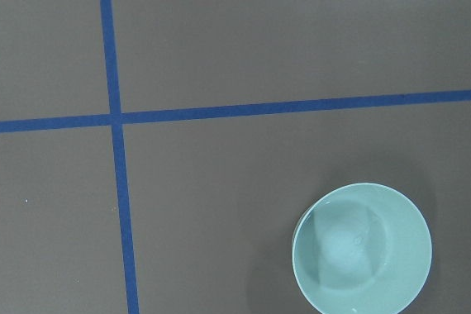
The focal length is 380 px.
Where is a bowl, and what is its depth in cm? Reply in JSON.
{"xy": [362, 252], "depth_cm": 37.0}
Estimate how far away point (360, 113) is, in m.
0.36
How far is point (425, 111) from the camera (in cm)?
36.7
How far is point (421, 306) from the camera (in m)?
0.38
